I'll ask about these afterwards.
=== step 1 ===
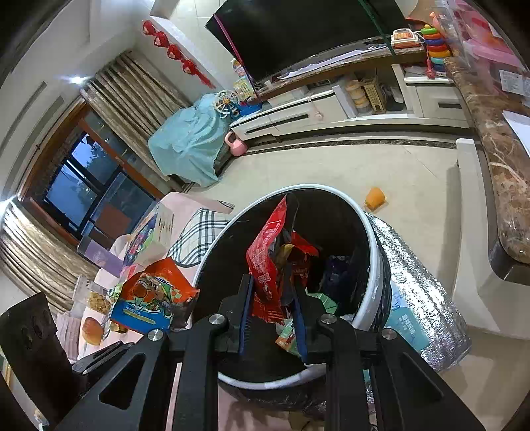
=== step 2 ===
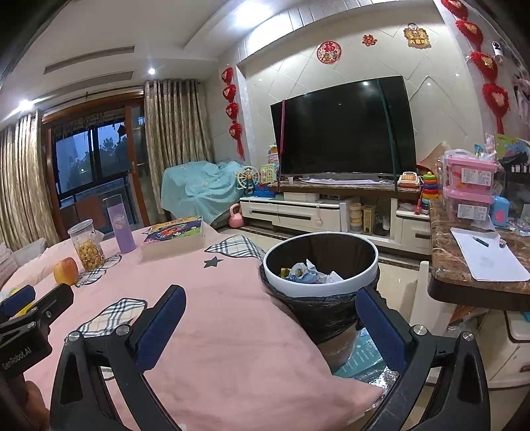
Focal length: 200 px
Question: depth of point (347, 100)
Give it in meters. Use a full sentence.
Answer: The z-distance from the camera to point (347, 100) is 1.15m.

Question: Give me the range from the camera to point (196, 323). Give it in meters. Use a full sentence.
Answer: Point (196, 323) sits 0.25m from the camera.

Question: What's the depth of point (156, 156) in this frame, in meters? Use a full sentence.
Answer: Looking through the camera, point (156, 156) is about 2.26m away.

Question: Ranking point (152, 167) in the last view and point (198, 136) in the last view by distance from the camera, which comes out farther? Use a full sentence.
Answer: Out of point (152, 167) in the last view and point (198, 136) in the last view, the one further from the camera is point (198, 136) in the last view.

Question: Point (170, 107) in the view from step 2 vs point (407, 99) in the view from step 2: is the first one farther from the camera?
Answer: yes

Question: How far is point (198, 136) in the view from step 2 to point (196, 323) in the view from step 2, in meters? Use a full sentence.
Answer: Point (198, 136) in the view from step 2 and point (196, 323) in the view from step 2 sit about 2.94m from each other.

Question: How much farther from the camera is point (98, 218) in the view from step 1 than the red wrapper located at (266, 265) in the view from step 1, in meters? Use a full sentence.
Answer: Behind the red wrapper located at (266, 265) in the view from step 1, at a greater camera distance, sits point (98, 218) in the view from step 1, by 2.66m.

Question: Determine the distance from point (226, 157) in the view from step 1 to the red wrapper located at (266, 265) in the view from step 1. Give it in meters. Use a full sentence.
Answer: The vector from point (226, 157) in the view from step 1 to the red wrapper located at (266, 265) in the view from step 1 has a length of 1.94m.

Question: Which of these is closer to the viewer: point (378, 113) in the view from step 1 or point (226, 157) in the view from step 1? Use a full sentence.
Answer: When point (378, 113) in the view from step 1 and point (226, 157) in the view from step 1 are compared by distance to the camera, the closer is point (378, 113) in the view from step 1.

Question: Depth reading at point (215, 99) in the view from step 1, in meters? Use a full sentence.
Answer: Point (215, 99) in the view from step 1 is at a depth of 1.54m.

